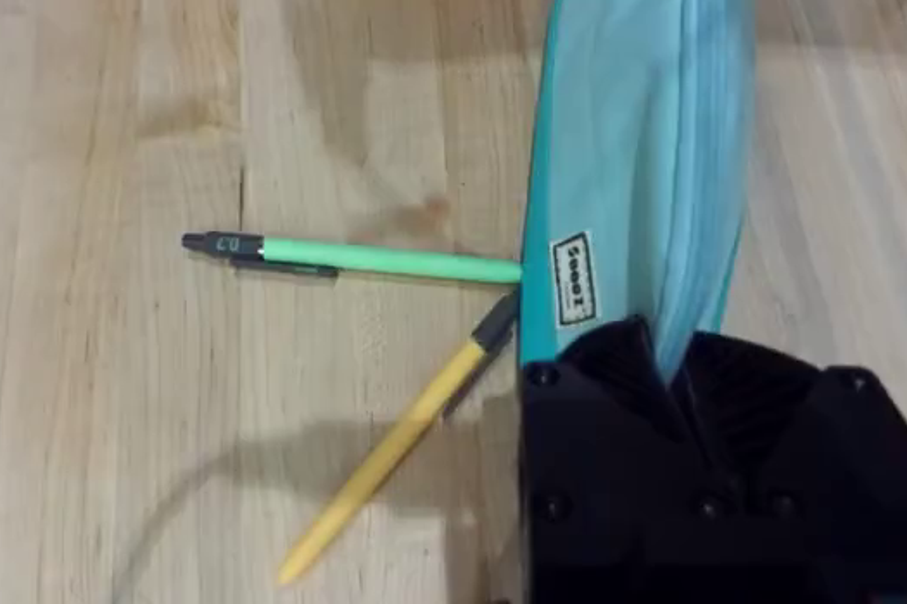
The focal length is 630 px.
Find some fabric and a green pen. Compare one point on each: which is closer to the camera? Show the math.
Fabric: at (634, 218), depth: about 20.7 cm
Green pen: at (254, 251), depth: about 26.1 cm
Depths: 20.7 < 26.1
Answer: fabric
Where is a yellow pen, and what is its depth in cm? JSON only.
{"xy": [484, 344], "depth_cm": 25.6}
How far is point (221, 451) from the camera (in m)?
0.25
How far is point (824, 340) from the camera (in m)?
0.27
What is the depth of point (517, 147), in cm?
29.3
